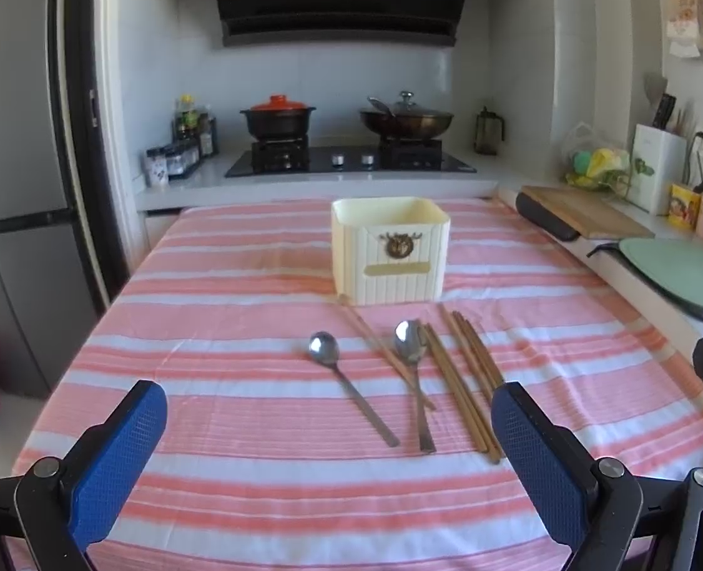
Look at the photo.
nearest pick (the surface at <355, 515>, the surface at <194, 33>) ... the surface at <355, 515>
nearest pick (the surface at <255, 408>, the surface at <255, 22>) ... the surface at <255, 408>
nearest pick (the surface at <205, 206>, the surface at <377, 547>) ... the surface at <377, 547>
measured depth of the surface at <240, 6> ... 103.6 centimetres
